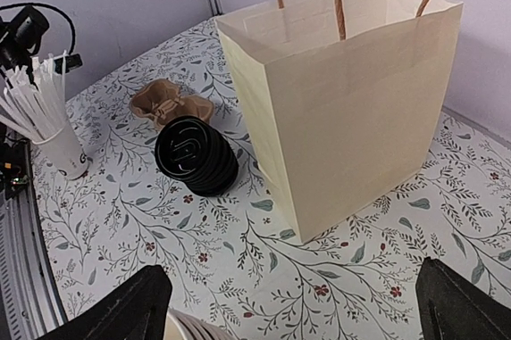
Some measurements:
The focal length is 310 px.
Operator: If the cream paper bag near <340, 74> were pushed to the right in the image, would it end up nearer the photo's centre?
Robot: no
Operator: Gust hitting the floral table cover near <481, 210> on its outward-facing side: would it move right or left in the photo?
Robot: left
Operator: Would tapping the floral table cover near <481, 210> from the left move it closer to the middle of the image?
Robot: no
